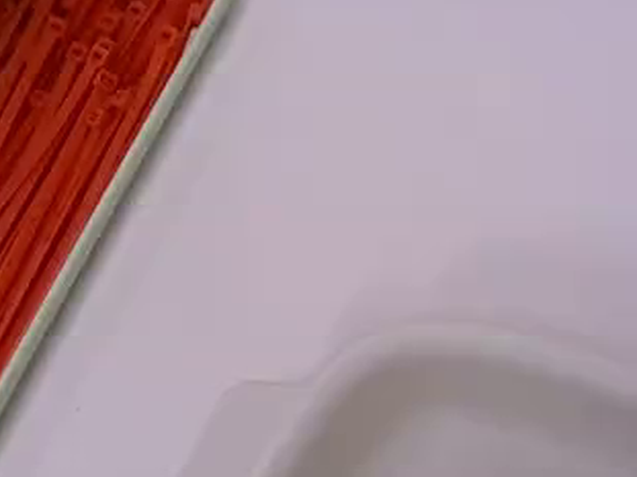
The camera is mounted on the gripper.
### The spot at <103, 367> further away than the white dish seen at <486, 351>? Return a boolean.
True

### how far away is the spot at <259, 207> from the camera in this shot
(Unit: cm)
Looks like 31.6 cm.

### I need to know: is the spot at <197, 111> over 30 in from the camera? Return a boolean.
False

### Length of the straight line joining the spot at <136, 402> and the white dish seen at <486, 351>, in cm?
Estimated: 13.6 cm.

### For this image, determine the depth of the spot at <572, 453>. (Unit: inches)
I'd say 9.7 in.

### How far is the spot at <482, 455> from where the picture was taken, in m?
The camera is 0.254 m from the spot at <482, 455>.

